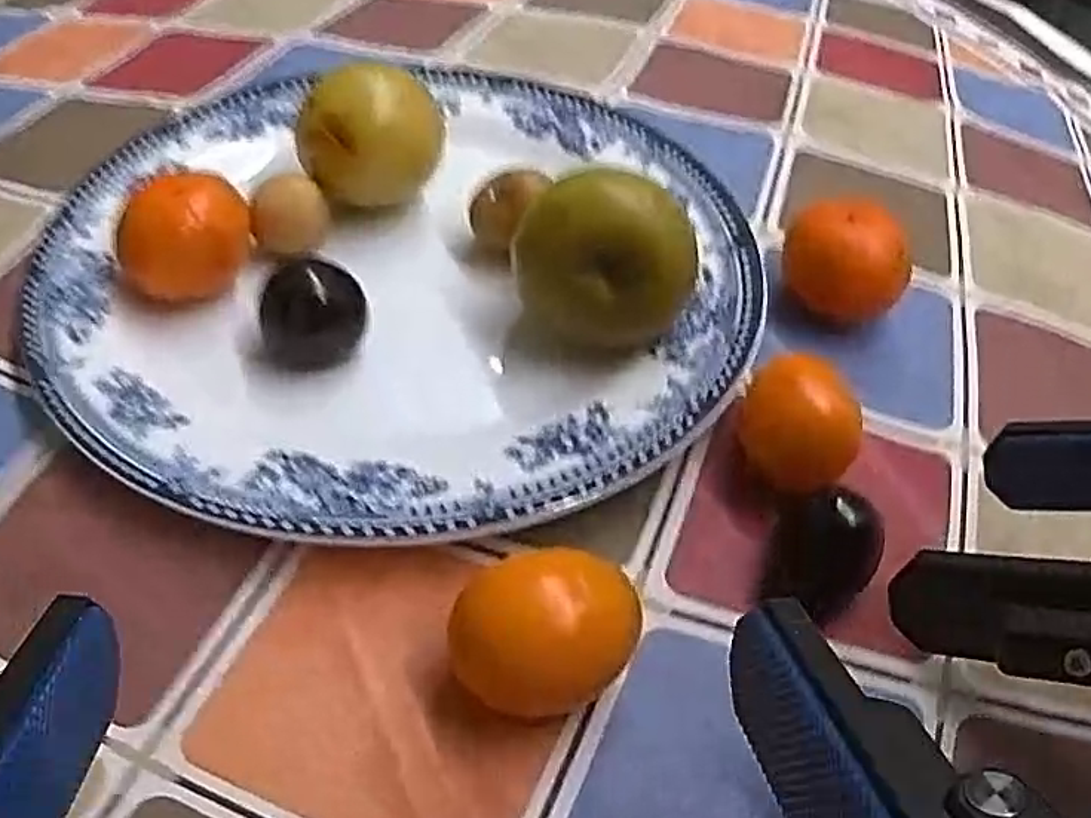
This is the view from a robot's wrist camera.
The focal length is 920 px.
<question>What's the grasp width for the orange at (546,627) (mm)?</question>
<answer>~36mm</answer>
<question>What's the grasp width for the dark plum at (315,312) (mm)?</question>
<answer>~28mm</answer>
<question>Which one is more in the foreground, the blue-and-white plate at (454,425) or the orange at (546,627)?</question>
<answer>The orange</answer>
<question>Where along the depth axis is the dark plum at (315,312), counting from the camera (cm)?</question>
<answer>~23.0cm</answer>
